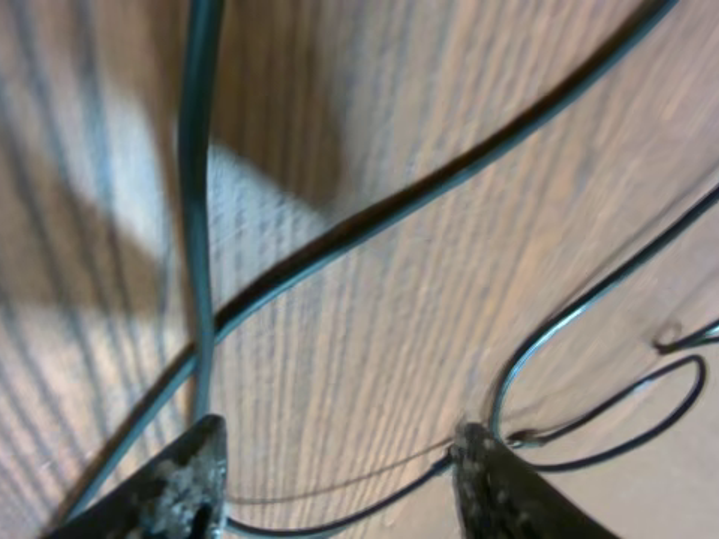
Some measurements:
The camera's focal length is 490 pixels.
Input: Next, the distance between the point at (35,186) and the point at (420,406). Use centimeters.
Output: 16.7 cm.
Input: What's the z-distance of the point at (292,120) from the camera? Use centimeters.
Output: 8.9 cm.
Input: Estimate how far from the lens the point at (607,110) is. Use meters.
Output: 0.131 m.
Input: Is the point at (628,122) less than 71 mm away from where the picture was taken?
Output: No.
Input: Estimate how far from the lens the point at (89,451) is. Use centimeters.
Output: 12.5 cm.
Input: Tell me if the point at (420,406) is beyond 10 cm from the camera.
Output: Yes.
